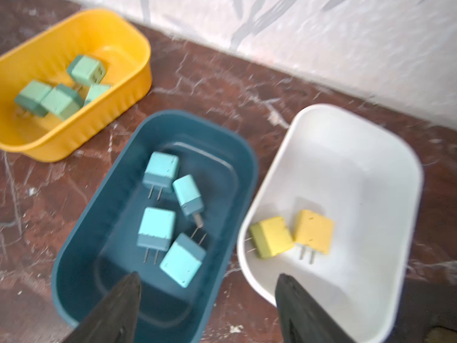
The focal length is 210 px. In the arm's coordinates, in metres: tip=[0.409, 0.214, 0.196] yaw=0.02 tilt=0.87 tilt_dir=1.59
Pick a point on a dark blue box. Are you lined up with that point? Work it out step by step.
Dark blue box: pixel (73, 283)
Going straight down, the gripper lands at: (207, 270)
Offset right in the picture ≈ -0.147 m
Offset up in the picture ≈ -0.012 m
Picture right, in the arm's axes = (cos(yaw), sin(yaw)) = (cos(0.02), sin(0.02)) = (1.000, 0.020)
Picture up, in the arm's axes = (-sin(yaw), cos(yaw)) = (-0.020, 1.000)
Move = offset right * picture right + offset up * picture up = -0.147 * (1.000, 0.020) + (-0.012) * (-0.020, 1.000) = (-0.147, -0.015) m
New position = tip + move = (0.409, 0.214) + (-0.147, -0.015) = (0.262, 0.199) m
Distance to move = sqrt((-0.147)^2 + (-0.015)^2) = 0.148 m
Lined up (within 0.02 m)? 0.148 >= 0.02, so no
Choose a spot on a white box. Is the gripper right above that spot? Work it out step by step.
White box: pixel (332, 125)
Going straight down, the gripper lands at: (207, 270)
Offset right in the picture ≈ 0.180 m
Offset up in the picture ≈ 0.179 m
Picture right, in the arm's axes = (cos(yaw), sin(yaw)) = (cos(0.02), sin(0.02)) = (1.000, 0.020)
Picture up, in the arm's axes = (-sin(yaw), cos(yaw)) = (-0.020, 1.000)
Move = offset right * picture right + offset up * picture up = 0.180 * (1.000, 0.020) + 0.179 * (-0.020, 1.000) = (0.176, 0.183) m
New position = tip + move = (0.409, 0.214) + (0.176, 0.183) = (0.585, 0.397) m
Distance to move = sqrt(0.176^2 + 0.183^2) = 0.254 m
Lined up (within 0.02 m)? 0.254 >= 0.02, so no
